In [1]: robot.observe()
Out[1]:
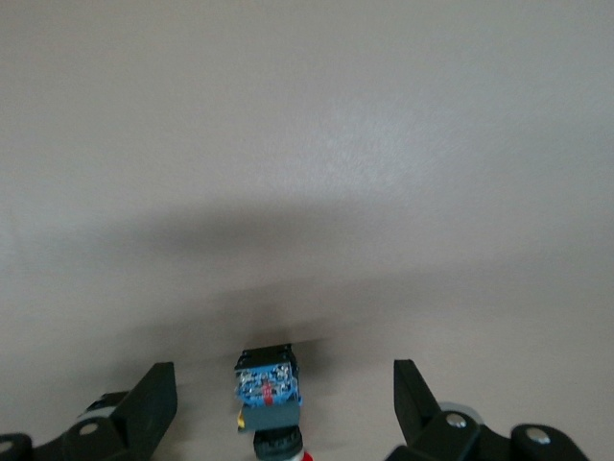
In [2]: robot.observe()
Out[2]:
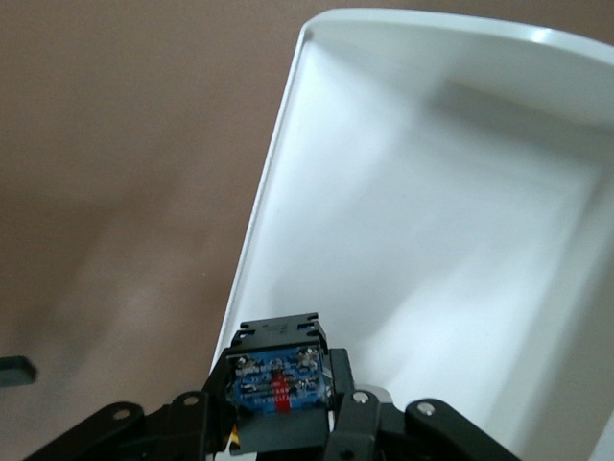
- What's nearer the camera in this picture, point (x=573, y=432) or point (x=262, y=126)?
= point (x=573, y=432)
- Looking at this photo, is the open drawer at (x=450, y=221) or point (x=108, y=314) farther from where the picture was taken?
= point (x=108, y=314)
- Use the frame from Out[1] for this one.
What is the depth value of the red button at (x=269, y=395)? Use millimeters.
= 213
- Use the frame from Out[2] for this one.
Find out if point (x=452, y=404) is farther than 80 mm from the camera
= yes
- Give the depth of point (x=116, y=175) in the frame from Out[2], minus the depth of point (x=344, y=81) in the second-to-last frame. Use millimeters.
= 82
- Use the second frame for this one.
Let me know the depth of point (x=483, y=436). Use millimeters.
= 95
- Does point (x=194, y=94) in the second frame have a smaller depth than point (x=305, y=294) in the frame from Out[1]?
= no
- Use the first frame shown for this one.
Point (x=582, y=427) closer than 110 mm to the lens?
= no
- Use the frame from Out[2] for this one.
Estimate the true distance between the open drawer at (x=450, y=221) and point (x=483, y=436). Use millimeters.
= 108
